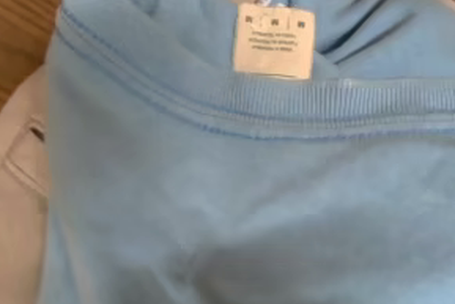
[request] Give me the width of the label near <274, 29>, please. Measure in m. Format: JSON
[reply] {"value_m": 0.026}
